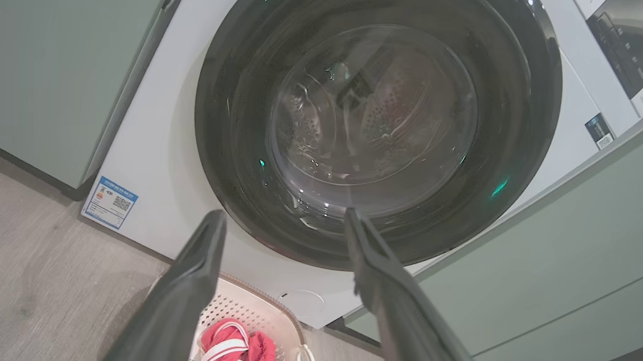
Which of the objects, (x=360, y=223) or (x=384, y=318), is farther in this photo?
(x=360, y=223)

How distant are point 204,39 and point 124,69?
0.126 meters

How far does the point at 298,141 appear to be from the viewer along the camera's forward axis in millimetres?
492

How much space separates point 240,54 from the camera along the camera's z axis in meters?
0.360

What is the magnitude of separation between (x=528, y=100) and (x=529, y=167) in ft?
0.329

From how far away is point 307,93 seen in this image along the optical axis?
0.443 meters

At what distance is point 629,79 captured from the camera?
0.422 metres

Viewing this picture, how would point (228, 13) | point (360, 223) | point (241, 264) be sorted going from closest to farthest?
point (360, 223) < point (228, 13) < point (241, 264)

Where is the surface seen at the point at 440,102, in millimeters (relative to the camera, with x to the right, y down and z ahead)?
(168, -111, 449)

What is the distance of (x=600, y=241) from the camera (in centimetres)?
61.3

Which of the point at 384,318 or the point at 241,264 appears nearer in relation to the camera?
the point at 384,318

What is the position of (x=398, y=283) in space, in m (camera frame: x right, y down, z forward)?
(0.019, 0.026, 0.079)

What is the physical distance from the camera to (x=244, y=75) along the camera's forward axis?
0.380 m

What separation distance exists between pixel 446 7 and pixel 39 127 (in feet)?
1.992

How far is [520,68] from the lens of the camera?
1.262 ft

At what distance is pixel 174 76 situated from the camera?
40.0 cm

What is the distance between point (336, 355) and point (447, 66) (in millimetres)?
741
